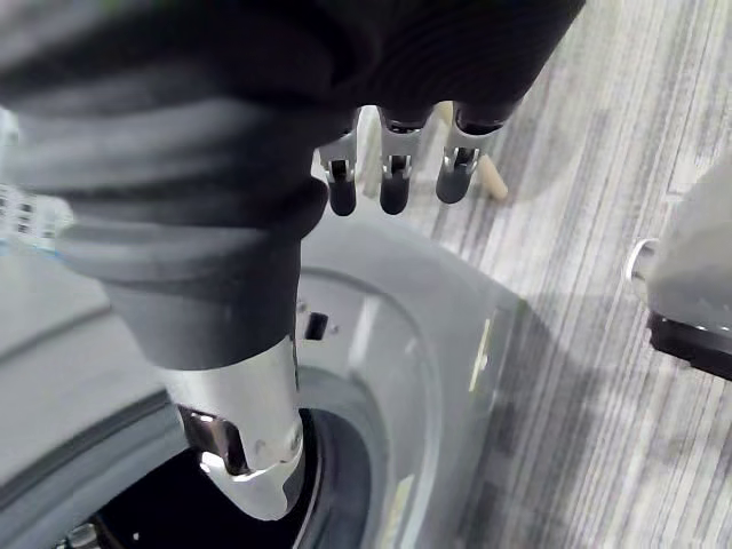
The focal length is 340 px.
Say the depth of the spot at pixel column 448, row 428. About 38.2 centimeters from the camera.
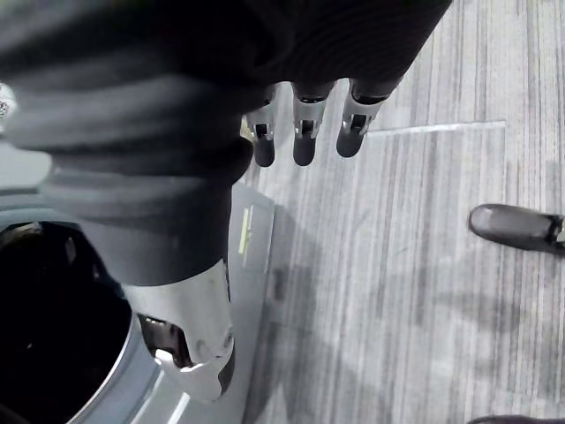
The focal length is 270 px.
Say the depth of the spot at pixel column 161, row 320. About 6.9 centimeters from the camera.
